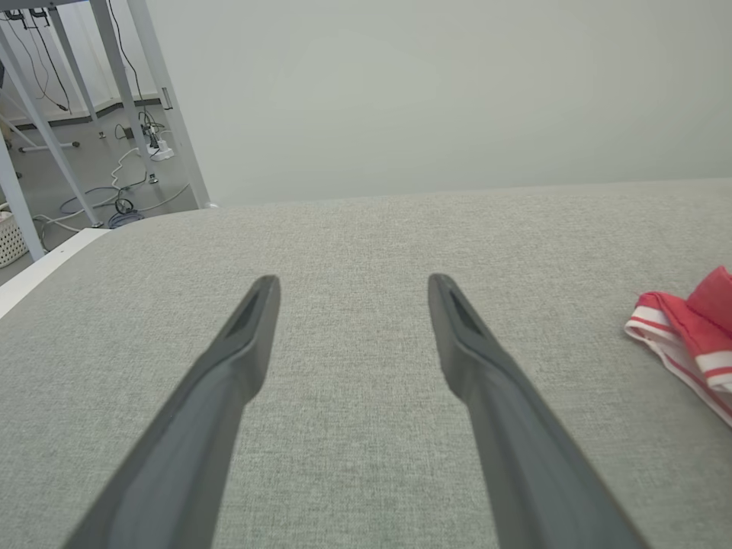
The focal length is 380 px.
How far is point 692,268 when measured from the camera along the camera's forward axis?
27.5 cm

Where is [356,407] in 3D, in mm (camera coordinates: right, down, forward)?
(-5, 73, 206)

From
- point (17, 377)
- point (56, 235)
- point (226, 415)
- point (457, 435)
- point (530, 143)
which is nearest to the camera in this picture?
point (226, 415)

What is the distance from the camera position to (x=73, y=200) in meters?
1.419

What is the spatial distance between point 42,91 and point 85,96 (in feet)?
0.862

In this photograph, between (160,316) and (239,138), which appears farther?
(239,138)

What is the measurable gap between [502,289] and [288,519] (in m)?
0.194

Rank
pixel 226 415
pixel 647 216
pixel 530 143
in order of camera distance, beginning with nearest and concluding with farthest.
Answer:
pixel 226 415
pixel 647 216
pixel 530 143

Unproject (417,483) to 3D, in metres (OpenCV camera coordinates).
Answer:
(0.024, 0.097, 0.176)

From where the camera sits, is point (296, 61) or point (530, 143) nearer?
point (296, 61)

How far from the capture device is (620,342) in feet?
0.745

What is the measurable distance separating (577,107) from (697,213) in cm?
31.8

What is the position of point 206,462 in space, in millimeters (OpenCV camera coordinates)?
(-27, 31, 60)

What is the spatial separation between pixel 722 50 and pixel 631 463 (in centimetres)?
66.6

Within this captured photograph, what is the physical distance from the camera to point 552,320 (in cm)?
24.4

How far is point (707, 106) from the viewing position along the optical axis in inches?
22.73

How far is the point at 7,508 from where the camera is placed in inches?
6.80

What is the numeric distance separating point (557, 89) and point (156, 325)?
62.4 centimetres

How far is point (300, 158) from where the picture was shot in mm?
645

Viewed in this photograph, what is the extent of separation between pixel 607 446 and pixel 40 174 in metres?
2.430

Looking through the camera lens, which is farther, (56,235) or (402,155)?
(56,235)

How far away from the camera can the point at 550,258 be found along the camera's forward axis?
0.965 ft

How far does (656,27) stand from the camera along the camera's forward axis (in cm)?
51.3
